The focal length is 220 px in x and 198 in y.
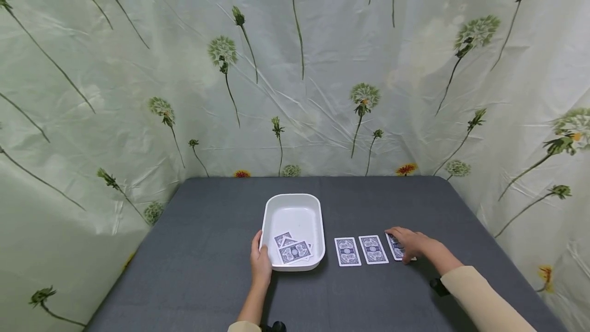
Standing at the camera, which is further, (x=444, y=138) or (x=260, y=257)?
(x=444, y=138)

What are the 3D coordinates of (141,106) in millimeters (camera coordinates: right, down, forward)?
(-460, -193, 631)

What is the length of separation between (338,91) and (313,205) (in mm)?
383

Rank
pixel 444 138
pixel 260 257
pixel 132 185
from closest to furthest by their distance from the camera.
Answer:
pixel 260 257
pixel 132 185
pixel 444 138

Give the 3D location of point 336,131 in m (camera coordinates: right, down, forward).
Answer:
(0.127, -0.127, 0.708)

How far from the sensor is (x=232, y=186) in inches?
32.25

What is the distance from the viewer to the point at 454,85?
600 millimetres

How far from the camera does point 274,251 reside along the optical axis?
23.35 inches

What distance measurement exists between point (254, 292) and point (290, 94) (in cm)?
56.1

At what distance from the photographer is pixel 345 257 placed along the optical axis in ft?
1.89

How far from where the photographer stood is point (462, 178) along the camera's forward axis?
76.2cm

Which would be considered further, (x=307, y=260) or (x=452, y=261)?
(x=307, y=260)

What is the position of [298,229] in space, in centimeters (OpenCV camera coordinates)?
(0.1, 20.9, 64.2)

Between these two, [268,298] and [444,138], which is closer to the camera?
[268,298]

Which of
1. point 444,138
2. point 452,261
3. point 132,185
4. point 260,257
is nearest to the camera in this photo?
point 452,261

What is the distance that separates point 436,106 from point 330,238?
1.757 ft

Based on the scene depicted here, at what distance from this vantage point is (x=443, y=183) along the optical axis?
2.492ft

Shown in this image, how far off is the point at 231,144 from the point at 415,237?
2.074 ft

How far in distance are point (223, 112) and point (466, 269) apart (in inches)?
28.50

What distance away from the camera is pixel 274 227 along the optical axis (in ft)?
2.14

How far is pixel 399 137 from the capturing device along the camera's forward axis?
2.300 ft

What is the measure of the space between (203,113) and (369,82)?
50.5 cm

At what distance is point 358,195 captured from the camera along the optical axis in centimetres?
73.8
